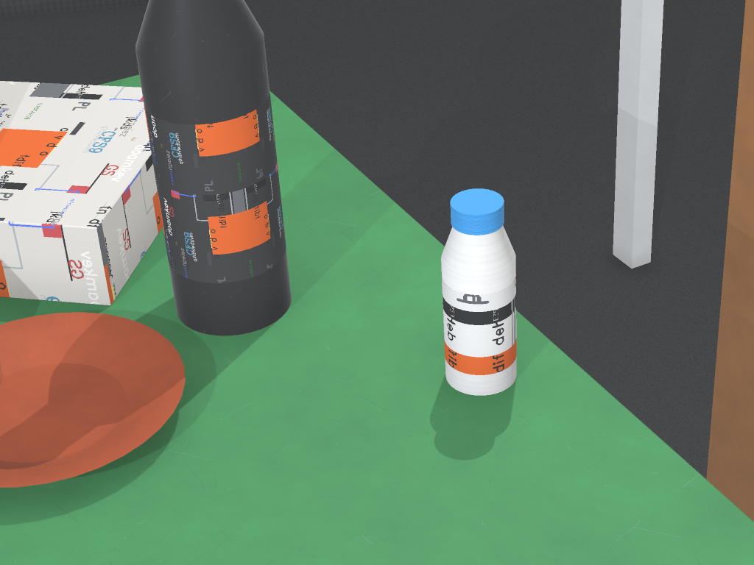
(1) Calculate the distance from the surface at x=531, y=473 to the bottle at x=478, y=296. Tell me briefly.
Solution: Close to 104 millimetres.
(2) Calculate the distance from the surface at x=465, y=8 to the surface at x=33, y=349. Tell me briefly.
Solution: Close to 2878 millimetres.
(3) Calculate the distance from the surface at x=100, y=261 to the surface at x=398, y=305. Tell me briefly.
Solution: Close to 196 millimetres.
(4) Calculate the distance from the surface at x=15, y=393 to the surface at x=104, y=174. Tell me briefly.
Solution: Close to 182 millimetres.
